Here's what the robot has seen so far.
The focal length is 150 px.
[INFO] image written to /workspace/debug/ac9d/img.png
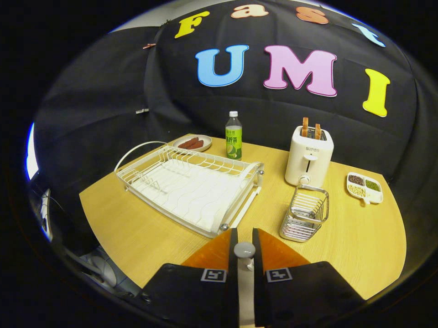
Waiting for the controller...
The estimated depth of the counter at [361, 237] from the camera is 177 mm.
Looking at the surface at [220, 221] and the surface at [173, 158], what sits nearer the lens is the surface at [220, 221].
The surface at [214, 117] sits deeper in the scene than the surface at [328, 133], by 423 mm.
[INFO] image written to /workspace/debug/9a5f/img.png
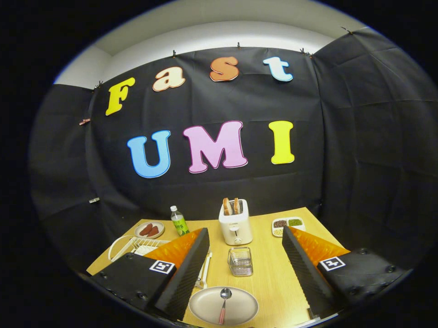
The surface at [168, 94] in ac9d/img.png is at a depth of 874 mm.
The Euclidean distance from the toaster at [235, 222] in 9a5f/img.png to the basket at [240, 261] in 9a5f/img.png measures 175 mm.
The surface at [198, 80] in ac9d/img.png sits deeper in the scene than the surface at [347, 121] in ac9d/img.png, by 252 mm.
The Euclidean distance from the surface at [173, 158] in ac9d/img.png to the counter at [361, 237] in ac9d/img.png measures 719 mm.
